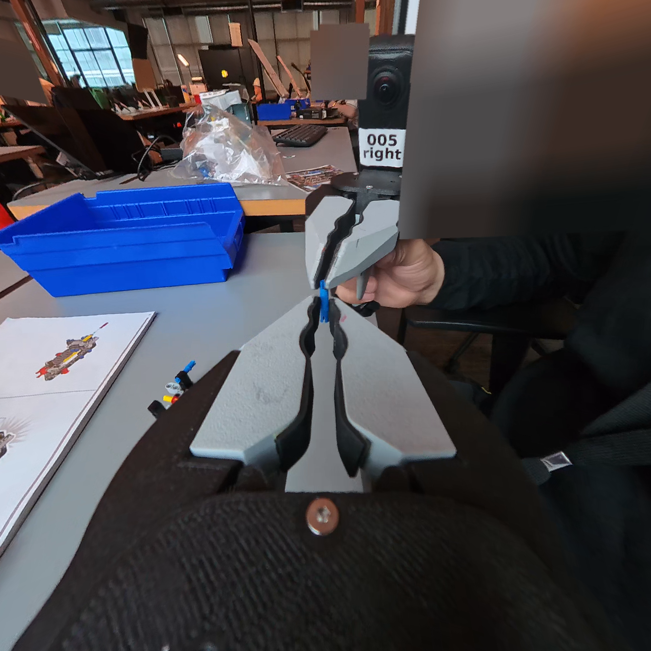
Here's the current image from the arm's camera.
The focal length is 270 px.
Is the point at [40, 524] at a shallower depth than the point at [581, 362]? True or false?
True
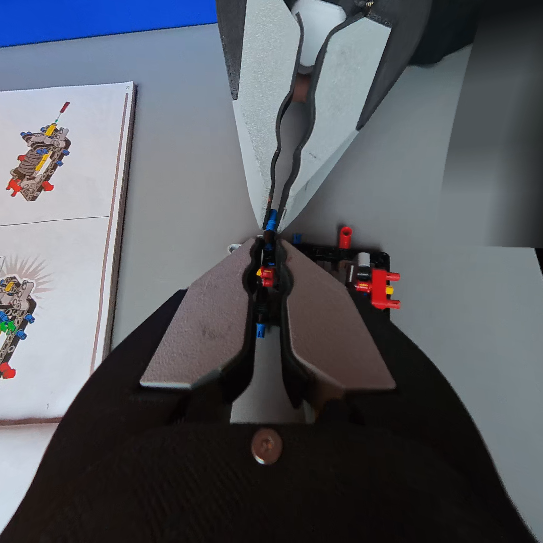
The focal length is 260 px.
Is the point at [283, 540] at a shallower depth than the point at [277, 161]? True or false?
True
